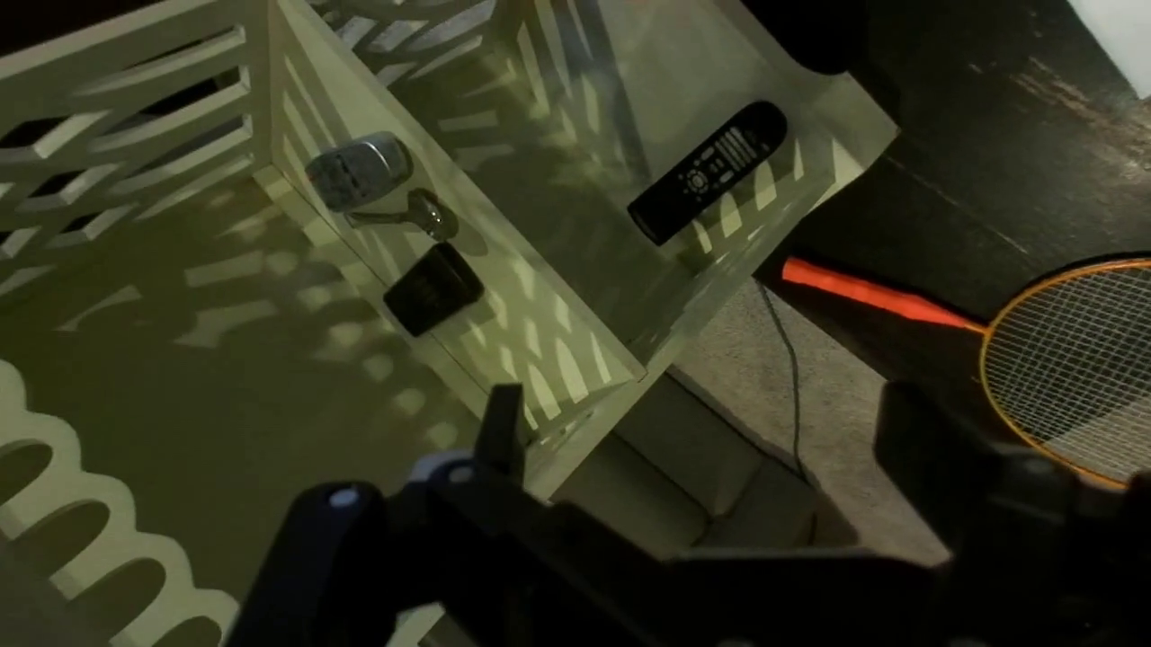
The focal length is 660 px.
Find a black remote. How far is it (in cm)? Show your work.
Location: (710, 171)
Edge pixels: (693, 151), (727, 190)
Span in pixels = sqrt((727 - 693)^2 + (190 - 151)^2) = 52 px
Physical span ≈ 5.3 cm
Depth = focal length * physical span / span in pixels = 660 * 5.3 / 52 = 67.3 cm
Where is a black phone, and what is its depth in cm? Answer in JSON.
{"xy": [433, 288], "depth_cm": 52.8}
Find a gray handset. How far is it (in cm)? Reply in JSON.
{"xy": [360, 171], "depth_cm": 47.6}
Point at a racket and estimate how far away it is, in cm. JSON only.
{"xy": [1075, 359], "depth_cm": 66.7}
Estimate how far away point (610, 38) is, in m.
0.686
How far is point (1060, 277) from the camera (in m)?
0.632
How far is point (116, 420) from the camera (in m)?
0.522
